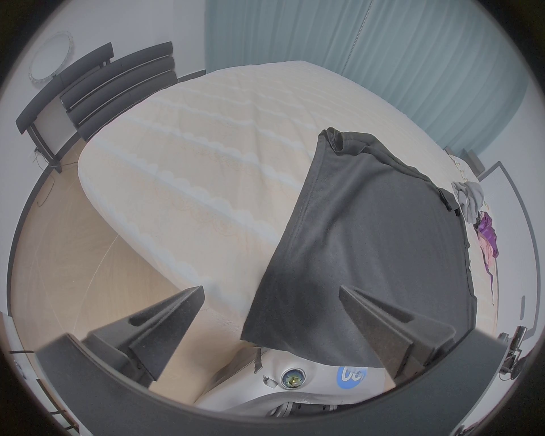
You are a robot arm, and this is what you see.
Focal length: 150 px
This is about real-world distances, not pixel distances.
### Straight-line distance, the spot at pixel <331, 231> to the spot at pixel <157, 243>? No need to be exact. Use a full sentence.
The estimated distance from the spot at pixel <157, 243> to the spot at pixel <331, 231> is 0.19 meters.

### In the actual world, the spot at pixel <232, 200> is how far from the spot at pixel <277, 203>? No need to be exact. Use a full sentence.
The straight-line distance between the spot at pixel <232, 200> and the spot at pixel <277, 203> is 0.05 meters.

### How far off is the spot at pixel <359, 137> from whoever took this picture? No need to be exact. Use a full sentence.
From the look of it, the spot at pixel <359, 137> is 0.22 meters from the camera.

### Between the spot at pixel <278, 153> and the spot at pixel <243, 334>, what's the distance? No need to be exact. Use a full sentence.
In the real scene, the spot at pixel <278, 153> and the spot at pixel <243, 334> are separated by 0.22 meters, point to point.

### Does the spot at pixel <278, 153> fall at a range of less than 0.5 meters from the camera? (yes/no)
yes

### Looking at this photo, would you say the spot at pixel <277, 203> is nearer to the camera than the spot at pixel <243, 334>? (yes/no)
no

